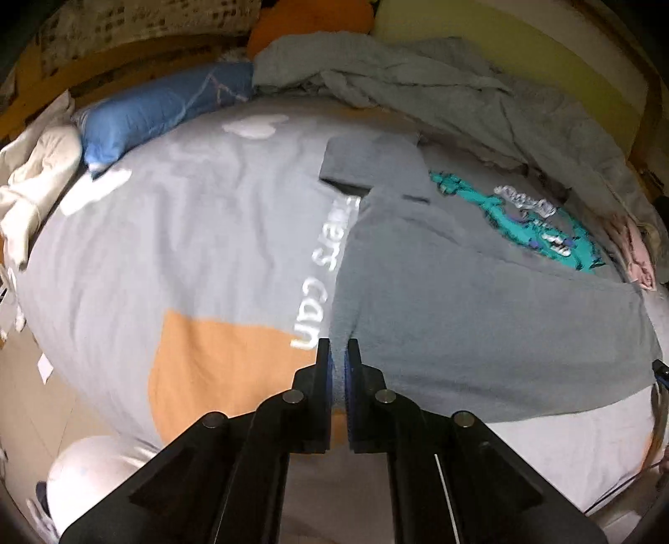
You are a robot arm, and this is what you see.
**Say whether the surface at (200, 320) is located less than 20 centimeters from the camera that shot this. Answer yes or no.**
yes

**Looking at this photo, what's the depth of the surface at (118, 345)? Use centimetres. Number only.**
11.9

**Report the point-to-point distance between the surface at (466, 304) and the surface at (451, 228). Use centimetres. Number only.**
8.0

